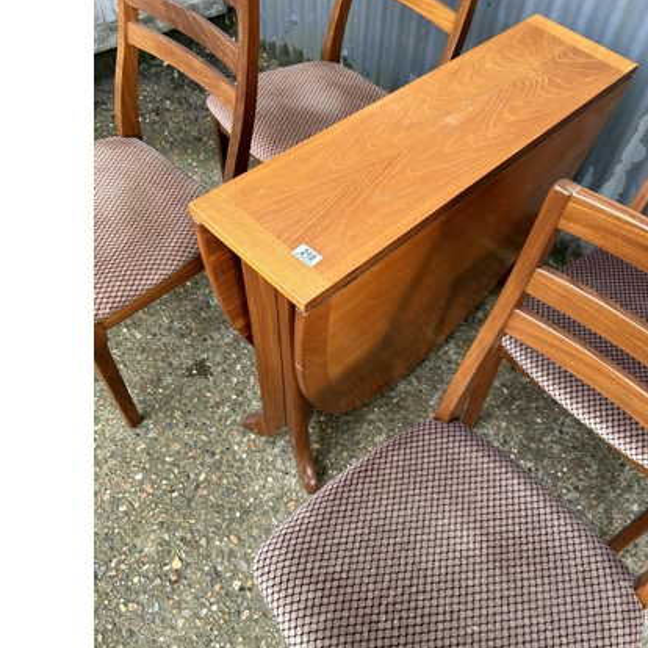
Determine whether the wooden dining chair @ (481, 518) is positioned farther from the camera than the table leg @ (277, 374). no
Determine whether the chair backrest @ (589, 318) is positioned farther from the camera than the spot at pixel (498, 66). no
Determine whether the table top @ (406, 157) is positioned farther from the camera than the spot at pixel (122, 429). no
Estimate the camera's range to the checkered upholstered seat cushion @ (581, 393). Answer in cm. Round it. 125
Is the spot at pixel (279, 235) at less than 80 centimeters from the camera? no
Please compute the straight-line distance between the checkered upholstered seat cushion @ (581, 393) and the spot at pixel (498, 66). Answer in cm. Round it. 57
